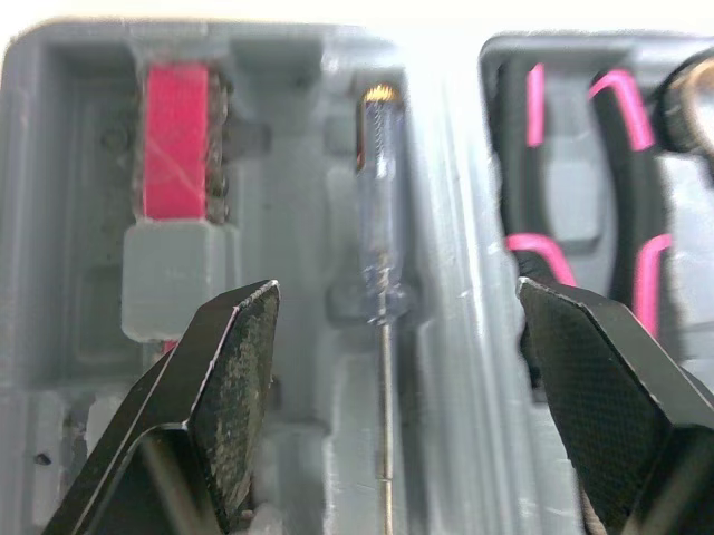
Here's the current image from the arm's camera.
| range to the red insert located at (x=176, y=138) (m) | 0.12 |
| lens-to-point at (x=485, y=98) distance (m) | 0.13 |
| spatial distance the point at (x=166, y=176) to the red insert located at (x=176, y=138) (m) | 0.01 |
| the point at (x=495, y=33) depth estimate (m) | 0.13 |
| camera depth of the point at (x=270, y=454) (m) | 0.11 |
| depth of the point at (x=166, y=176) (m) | 0.12 |
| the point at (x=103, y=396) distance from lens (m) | 0.11 |
